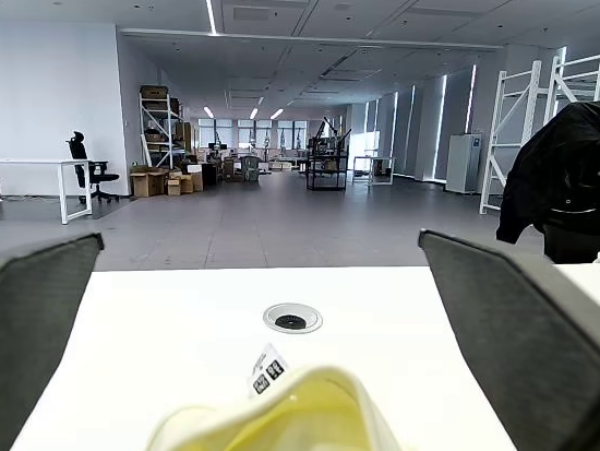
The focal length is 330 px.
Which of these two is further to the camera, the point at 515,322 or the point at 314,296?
the point at 314,296

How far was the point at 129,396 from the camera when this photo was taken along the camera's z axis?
0.774 ft

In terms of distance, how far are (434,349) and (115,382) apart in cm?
28.5

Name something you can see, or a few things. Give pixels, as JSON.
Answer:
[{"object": "T-shirt", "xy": [297, 438]}]

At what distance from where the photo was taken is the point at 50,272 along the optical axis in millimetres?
72

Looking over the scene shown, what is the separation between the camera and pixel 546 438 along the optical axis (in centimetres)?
5.5

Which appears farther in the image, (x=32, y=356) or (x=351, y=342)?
(x=351, y=342)

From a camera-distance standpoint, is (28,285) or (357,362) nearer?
(28,285)

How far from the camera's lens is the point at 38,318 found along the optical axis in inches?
2.68

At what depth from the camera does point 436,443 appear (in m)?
0.21

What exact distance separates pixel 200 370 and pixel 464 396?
0.21 meters

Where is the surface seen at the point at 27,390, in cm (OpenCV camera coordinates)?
(-5.6, 3.4, 6.5)

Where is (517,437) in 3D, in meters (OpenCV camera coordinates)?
(0.040, 0.039, 0.061)

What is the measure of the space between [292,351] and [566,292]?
277 mm

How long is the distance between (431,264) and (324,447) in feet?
0.53

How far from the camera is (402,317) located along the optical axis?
39.2 centimetres

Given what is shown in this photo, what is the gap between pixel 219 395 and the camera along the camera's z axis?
241 mm

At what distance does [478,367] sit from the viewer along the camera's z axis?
72 mm
